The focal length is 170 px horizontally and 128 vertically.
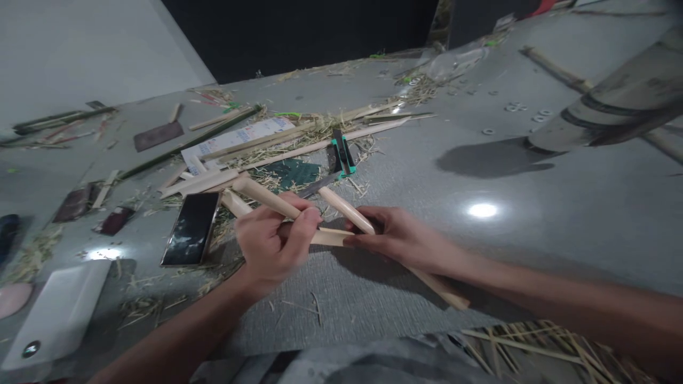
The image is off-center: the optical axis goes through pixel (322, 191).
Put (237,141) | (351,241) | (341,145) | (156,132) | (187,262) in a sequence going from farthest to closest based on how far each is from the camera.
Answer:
(156,132) → (237,141) → (341,145) → (187,262) → (351,241)

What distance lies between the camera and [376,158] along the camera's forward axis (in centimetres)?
33.9

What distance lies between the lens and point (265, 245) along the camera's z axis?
0.461 feet

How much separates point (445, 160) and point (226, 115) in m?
0.58

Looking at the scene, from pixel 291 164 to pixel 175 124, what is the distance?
445 mm

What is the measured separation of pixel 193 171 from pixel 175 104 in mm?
413

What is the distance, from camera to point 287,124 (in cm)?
42.3

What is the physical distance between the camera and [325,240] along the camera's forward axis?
0.704 ft

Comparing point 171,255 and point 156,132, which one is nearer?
point 171,255

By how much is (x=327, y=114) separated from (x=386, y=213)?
0.36 m

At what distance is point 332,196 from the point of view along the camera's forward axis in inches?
9.17

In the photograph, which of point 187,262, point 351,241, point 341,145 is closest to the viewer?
point 351,241

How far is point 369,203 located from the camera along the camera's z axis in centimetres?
28.9

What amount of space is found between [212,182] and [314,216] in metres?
0.30

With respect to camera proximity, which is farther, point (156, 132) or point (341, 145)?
point (156, 132)

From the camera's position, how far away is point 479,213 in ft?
0.85

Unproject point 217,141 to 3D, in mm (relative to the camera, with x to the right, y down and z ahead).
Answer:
(-259, -163, 414)

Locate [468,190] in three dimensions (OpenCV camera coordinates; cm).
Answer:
(24.5, -0.2, 28.2)

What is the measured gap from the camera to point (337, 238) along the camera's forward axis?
0.23 metres

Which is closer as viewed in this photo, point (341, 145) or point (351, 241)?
point (351, 241)

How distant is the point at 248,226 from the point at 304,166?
0.24 metres

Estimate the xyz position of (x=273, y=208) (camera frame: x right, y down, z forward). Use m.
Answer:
(-0.036, 0.016, 0.123)

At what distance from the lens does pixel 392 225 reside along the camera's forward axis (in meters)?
0.20
